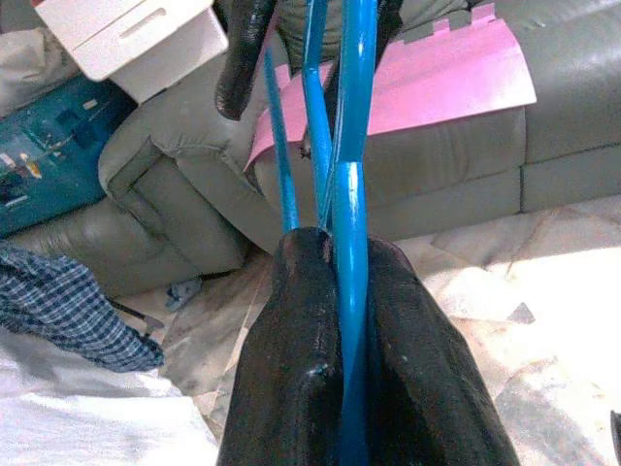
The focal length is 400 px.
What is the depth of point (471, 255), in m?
0.963
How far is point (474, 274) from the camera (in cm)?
93.0
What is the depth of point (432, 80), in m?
0.789
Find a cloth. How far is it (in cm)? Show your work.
Location: (52, 300)
Edges: (63, 348), (92, 275)
Apparent span = √((92 - 63)² + (348 - 275)²) = 79 px
Physical span ≈ 12.0 cm
Distance from the camera = focal length · physical span / apparent span = 400 · 12.0 / 79 = 60.8 cm
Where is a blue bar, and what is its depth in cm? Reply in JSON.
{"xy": [313, 23], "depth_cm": 14.7}
